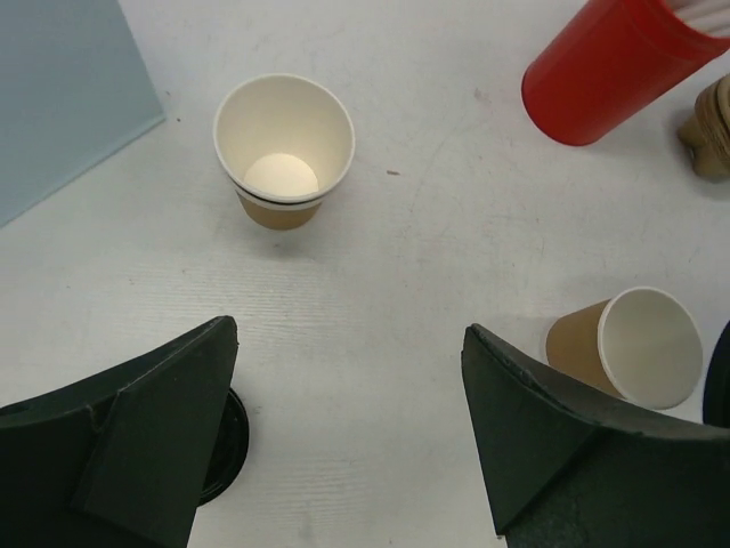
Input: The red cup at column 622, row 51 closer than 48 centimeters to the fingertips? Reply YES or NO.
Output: YES.
